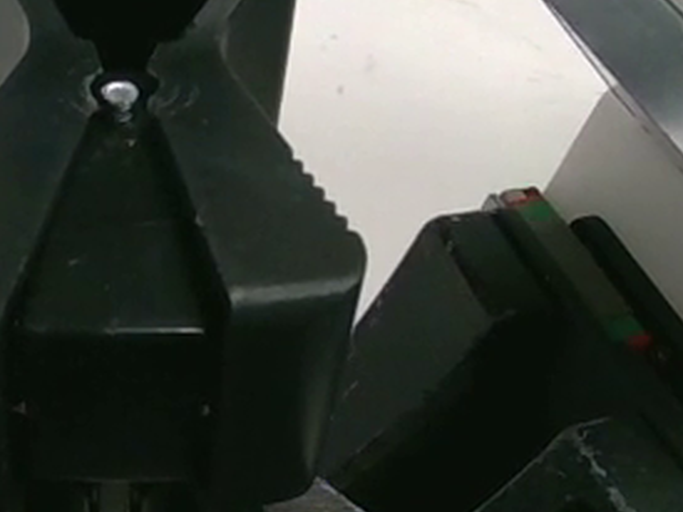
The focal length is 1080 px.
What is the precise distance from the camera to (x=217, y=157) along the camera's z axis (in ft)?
0.306

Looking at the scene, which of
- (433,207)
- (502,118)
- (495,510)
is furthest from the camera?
(502,118)

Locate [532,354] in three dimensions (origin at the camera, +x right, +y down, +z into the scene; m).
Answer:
(0.028, 0.015, 0.171)

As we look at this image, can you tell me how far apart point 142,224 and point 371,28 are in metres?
0.441

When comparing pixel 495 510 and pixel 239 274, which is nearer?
pixel 239 274

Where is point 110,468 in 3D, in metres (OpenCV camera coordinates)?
(-0.020, 0.018, 0.092)

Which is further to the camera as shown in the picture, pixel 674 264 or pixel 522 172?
pixel 522 172

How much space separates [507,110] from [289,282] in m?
0.431

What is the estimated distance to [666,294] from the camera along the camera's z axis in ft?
0.550

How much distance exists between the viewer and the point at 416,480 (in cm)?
18.3

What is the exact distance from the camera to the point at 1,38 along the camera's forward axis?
11.8 centimetres

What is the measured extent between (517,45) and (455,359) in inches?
15.46

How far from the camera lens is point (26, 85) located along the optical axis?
0.099 metres

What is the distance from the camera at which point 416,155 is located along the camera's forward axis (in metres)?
0.465

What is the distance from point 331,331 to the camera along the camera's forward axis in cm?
8.6

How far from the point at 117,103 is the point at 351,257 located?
0.098 feet

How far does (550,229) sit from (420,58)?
1.141 ft

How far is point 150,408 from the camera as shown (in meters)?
0.087

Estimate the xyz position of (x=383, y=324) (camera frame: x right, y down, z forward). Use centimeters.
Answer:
(0.6, 1.1, 18.2)

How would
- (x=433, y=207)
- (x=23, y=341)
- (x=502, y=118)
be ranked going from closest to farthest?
(x=23, y=341) → (x=433, y=207) → (x=502, y=118)

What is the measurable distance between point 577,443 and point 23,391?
9.2 cm

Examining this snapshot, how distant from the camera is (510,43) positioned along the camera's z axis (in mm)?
537

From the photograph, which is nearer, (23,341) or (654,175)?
(23,341)
